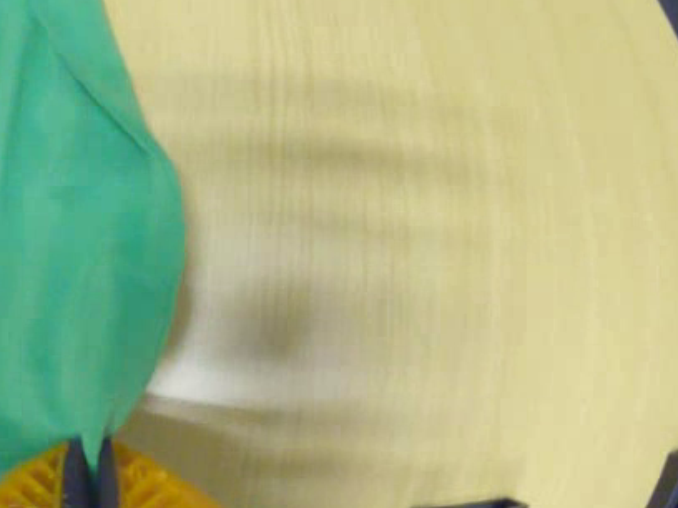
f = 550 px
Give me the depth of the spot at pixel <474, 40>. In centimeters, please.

Roughly 25.4 cm.

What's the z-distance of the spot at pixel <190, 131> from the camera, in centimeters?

20.8 cm.

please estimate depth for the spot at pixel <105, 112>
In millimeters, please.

197 mm or so.

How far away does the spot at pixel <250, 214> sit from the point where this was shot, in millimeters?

It's about 206 mm away.

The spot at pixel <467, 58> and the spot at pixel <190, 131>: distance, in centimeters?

14.6 cm or so.

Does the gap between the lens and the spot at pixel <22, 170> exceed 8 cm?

yes

